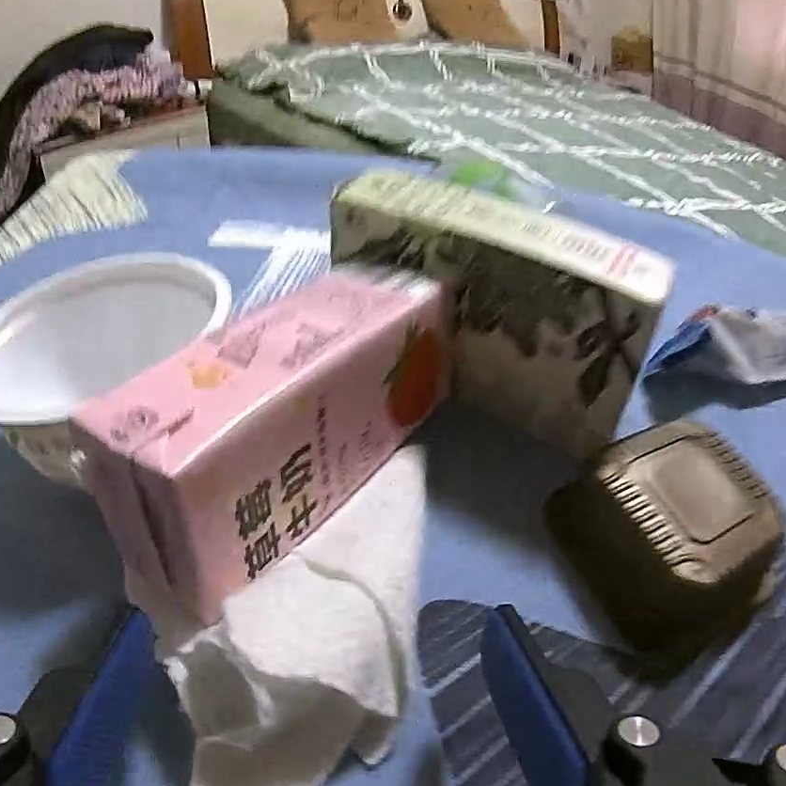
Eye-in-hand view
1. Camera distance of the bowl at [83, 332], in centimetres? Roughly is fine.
21 cm, roughly.
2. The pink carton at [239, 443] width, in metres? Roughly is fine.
Maybe 0.06 m.
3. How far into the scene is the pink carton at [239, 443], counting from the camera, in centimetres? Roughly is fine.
Close to 12 cm.
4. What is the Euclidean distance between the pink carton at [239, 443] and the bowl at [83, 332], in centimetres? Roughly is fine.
12 cm
